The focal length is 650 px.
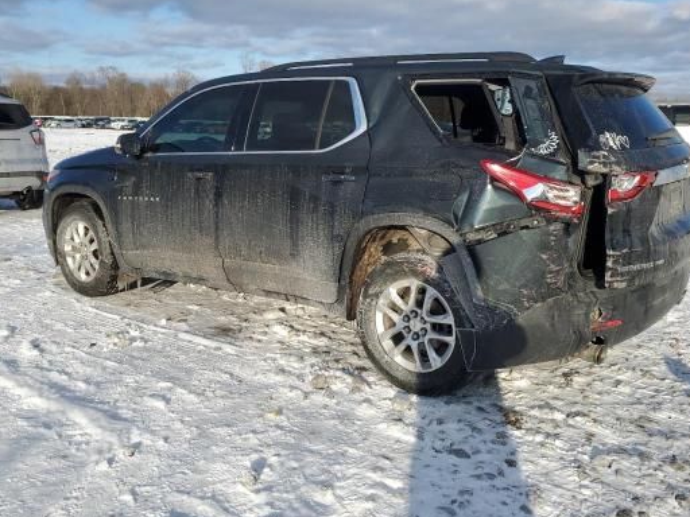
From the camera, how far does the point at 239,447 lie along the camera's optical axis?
318 cm

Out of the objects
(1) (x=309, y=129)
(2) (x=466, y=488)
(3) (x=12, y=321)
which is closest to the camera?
(2) (x=466, y=488)

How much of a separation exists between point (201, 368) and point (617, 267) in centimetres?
255

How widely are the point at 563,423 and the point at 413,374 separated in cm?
85

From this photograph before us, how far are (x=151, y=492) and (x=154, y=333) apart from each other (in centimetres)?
208

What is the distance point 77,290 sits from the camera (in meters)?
5.73

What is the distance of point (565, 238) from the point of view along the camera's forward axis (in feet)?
10.8

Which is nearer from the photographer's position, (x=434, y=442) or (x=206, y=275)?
(x=434, y=442)

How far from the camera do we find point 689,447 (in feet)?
10.3

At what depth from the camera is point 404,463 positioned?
9.97 ft

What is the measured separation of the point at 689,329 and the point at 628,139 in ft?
6.69

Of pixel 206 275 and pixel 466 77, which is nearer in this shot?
pixel 466 77

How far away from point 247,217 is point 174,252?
83cm

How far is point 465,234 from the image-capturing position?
339 cm

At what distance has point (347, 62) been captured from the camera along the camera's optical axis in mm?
4190

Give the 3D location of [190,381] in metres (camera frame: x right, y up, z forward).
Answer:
(-0.93, -0.74, 3.93)

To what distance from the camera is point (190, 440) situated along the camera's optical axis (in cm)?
325

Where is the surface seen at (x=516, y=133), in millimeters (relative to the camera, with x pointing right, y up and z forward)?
(911, 661, 3380)

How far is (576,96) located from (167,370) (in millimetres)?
2912

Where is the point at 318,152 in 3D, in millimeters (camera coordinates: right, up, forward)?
(-165, 670, 4072)

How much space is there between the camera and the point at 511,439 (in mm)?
3245

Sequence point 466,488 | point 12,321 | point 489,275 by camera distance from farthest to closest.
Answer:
point 12,321 > point 489,275 > point 466,488
